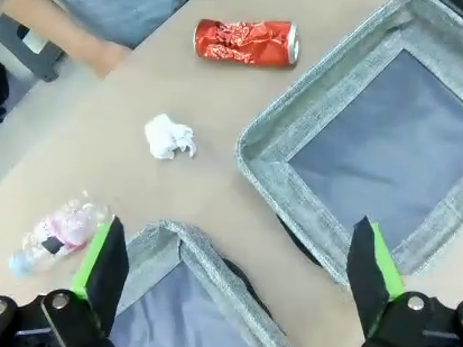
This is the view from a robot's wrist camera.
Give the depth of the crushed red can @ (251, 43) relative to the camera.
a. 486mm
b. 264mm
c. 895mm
a.
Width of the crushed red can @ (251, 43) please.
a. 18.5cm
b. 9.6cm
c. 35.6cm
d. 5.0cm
d.
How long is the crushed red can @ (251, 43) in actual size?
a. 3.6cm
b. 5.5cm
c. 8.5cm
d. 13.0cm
d.
